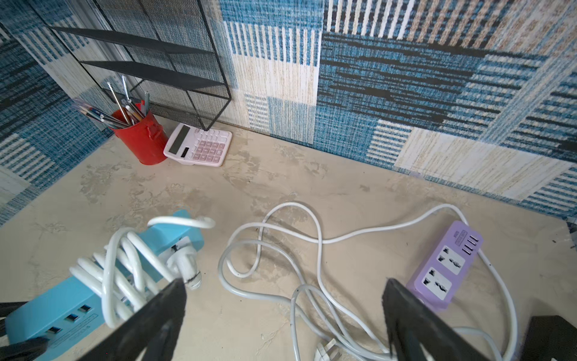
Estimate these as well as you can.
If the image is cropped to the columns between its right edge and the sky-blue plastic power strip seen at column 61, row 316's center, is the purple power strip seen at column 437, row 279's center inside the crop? yes
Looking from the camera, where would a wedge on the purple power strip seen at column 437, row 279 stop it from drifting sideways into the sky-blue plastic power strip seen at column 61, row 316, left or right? left
